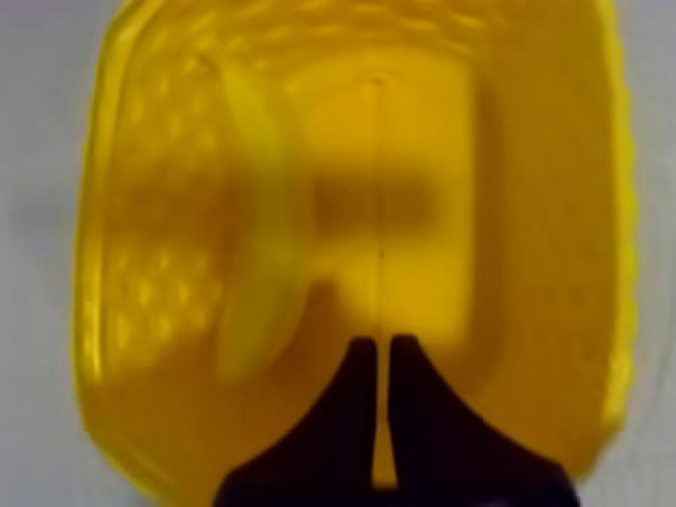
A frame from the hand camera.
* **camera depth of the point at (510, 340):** 0.231 m
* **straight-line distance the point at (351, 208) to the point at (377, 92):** 0.063 m
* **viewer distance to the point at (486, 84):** 0.240 m
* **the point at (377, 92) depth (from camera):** 0.262 m
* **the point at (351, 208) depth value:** 0.262 m
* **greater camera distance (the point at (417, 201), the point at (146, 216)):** the point at (417, 201)
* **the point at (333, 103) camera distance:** 0.265 m
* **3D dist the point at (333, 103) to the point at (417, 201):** 0.068 m
